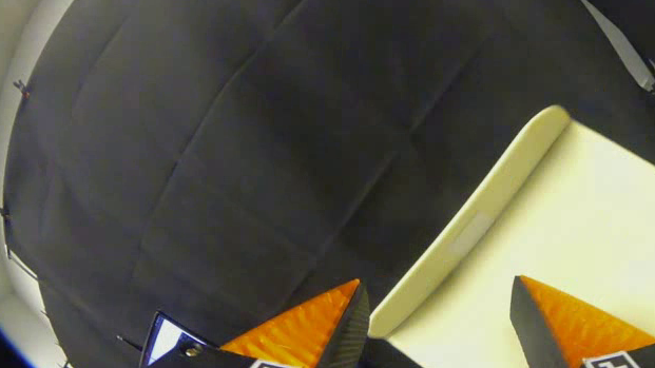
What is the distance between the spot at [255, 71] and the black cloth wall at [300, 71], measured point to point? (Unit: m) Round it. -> 0.10
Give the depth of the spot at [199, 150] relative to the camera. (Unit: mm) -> 738
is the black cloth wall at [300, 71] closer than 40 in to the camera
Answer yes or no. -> yes
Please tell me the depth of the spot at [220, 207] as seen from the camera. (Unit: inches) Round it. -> 30
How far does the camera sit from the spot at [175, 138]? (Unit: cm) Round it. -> 74
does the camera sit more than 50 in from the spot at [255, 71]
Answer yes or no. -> no
